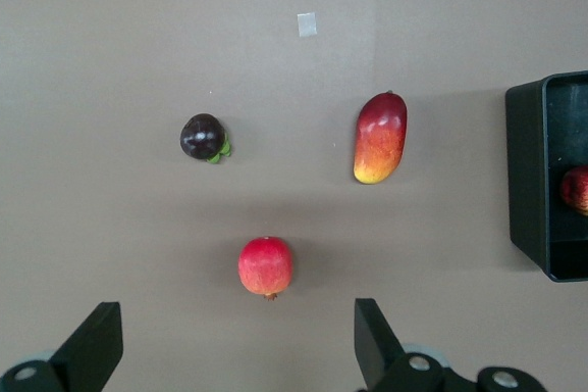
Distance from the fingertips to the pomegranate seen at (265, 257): 37 cm.
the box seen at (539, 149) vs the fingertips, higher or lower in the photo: Higher.
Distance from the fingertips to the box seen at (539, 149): 45 cm.
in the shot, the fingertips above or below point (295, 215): Below.
